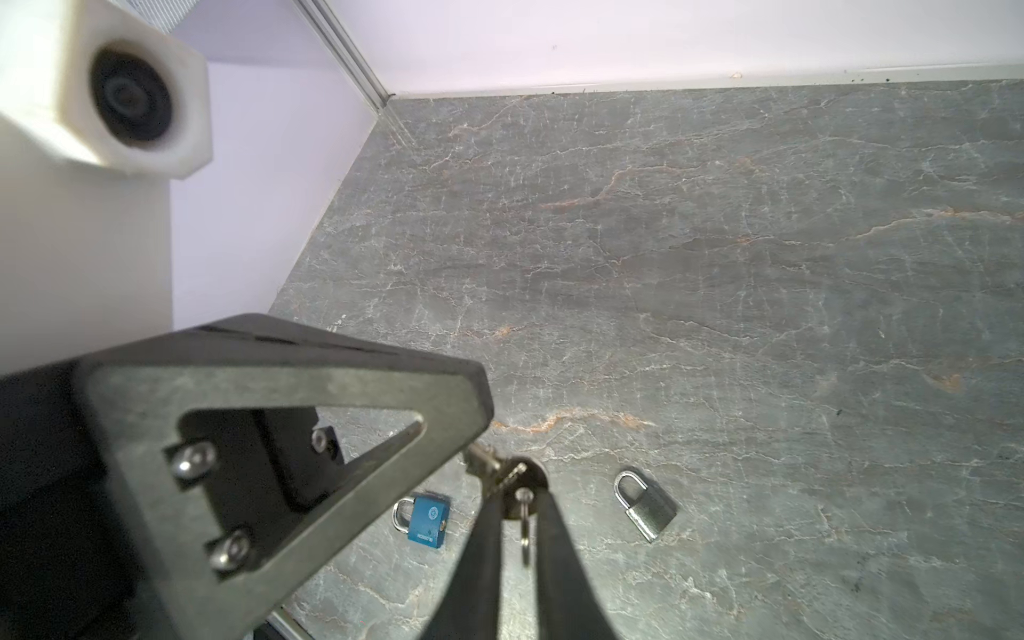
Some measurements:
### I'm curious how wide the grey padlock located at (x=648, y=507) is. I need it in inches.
roughly 1.4 in

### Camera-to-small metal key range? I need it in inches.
roughly 3.7 in

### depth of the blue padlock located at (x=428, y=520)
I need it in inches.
roughly 14.0 in

